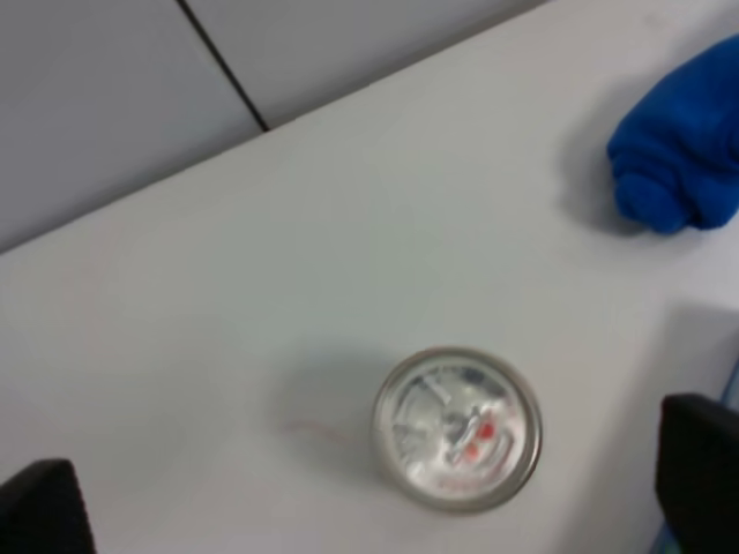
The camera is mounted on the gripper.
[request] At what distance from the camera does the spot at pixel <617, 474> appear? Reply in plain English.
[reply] From the lens, the spot at pixel <617, 474> is about 0.321 m away.
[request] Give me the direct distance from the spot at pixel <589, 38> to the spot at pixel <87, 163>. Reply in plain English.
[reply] Taking depth into account, the spot at pixel <589, 38> and the spot at pixel <87, 163> are 0.262 m apart.
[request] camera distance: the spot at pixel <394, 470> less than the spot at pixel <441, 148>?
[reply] Yes
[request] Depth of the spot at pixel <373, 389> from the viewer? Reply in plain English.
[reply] The spot at pixel <373, 389> sits 0.343 m from the camera.
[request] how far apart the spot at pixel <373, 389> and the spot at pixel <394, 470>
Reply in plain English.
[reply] The Euclidean distance from the spot at pixel <373, 389> to the spot at pixel <394, 470> measures 0.096 m.
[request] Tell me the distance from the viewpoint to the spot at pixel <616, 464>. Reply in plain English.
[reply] The spot at pixel <616, 464> is at a depth of 0.322 m.
